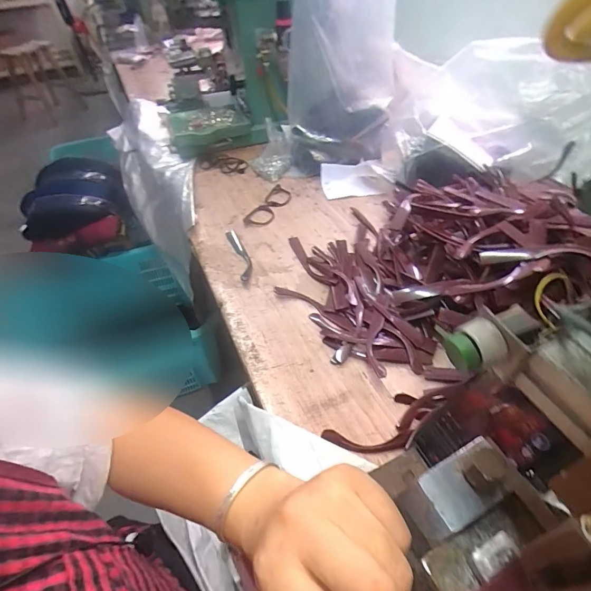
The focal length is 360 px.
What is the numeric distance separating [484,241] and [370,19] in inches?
23.15

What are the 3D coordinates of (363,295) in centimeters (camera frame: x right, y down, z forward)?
(10.4, 0.0, 55.3)

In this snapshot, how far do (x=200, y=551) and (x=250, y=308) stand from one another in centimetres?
30.8

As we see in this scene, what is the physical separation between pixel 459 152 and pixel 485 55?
0.18 meters

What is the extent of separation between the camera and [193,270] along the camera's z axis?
1.02 m

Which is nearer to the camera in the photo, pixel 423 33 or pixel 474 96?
pixel 474 96

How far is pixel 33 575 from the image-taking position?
195 millimetres

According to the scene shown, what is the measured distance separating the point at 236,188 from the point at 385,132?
35.4 cm

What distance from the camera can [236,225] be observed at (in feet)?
2.35

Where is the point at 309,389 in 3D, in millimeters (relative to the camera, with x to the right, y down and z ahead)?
(18, 120, 463)

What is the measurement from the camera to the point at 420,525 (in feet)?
0.65

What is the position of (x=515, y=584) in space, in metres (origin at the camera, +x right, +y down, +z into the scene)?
(0.105, 0.138, 0.174)

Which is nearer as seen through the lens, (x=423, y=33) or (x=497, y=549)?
(x=497, y=549)

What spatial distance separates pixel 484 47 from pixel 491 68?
0.04 metres

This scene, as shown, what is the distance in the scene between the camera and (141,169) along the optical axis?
51.31 inches

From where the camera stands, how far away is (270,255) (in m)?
0.65

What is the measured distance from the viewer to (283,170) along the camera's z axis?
83.8 cm

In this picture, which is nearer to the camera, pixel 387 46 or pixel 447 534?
pixel 447 534

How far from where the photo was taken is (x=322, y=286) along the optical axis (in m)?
0.58

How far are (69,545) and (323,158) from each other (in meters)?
0.77

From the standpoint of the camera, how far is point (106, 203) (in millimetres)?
1290

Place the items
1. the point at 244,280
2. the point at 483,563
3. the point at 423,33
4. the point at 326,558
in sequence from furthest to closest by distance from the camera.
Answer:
1. the point at 423,33
2. the point at 244,280
3. the point at 483,563
4. the point at 326,558

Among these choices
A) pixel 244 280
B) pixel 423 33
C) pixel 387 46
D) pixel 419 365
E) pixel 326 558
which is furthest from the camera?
pixel 423 33
